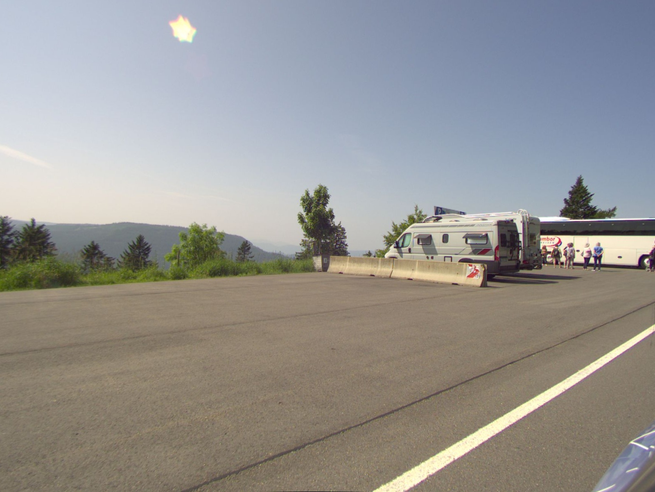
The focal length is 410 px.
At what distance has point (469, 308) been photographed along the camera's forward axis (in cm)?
961

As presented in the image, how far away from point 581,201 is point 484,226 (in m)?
53.2

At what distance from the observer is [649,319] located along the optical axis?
27.8 ft

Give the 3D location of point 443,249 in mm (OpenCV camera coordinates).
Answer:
(5161, 146, 18327)

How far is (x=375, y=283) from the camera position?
14.5 m

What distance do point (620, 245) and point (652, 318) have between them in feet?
80.7

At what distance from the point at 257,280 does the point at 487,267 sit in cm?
912

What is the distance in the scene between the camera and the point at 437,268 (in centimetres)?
1613

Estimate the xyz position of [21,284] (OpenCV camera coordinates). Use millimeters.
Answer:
(-10260, 1254, 13392)

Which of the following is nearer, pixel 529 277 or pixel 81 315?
pixel 81 315

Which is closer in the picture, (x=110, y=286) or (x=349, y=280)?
(x=110, y=286)

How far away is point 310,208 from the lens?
911 inches

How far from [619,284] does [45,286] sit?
2105 centimetres

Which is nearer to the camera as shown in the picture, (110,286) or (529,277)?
(110,286)

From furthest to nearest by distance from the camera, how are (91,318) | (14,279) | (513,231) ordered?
(513,231) → (14,279) → (91,318)

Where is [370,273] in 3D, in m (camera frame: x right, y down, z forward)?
(1.92, 1.19, 18.45)

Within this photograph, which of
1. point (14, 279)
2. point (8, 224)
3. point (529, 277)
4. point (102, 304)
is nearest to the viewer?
point (102, 304)

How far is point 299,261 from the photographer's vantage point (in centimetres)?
2131

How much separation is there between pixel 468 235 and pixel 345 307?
9918 millimetres

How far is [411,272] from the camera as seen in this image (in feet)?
55.5

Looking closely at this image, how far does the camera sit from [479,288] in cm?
1403

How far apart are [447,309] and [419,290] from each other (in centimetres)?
345

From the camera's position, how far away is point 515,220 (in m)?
17.5
